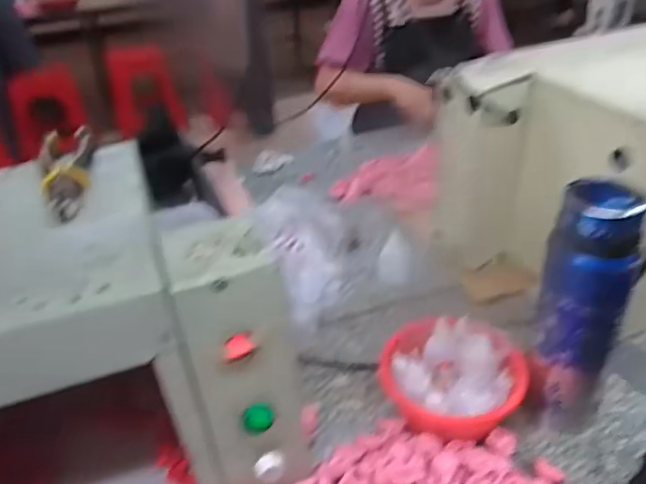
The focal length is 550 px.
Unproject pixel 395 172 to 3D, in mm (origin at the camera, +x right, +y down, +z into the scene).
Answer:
(145, -141, 1118)

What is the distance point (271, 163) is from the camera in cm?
122.9

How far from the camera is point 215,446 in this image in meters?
0.49

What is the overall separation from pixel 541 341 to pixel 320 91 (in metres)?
1.03

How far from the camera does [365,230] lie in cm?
97.3

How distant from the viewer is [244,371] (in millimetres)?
454

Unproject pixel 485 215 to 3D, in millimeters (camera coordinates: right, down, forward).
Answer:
(231, -38, 792)

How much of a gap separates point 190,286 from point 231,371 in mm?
95

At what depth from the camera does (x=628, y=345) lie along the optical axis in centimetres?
70.1

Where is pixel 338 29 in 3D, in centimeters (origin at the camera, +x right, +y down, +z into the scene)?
(4.1, -55.5, 143.6)

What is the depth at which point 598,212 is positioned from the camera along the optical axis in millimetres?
474

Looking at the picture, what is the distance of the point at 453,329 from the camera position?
63.2cm

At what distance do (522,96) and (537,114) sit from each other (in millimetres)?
46

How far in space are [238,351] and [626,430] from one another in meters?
0.45

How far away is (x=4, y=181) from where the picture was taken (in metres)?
0.56

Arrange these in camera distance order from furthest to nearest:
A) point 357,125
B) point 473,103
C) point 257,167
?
point 357,125, point 257,167, point 473,103

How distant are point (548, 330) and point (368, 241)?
44.6 centimetres

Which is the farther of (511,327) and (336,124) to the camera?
(336,124)

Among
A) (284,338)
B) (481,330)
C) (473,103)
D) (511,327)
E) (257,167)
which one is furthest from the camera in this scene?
(257,167)

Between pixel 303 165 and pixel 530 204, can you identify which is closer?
pixel 530 204

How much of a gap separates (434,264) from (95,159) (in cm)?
48.5

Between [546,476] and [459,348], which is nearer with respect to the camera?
[546,476]

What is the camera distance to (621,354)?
0.68 metres
